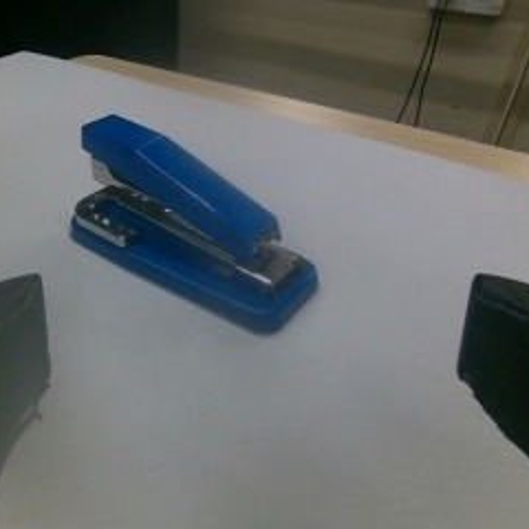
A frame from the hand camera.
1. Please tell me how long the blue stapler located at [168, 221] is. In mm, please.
132
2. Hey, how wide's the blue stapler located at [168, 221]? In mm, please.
58
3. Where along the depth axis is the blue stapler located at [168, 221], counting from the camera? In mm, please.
235
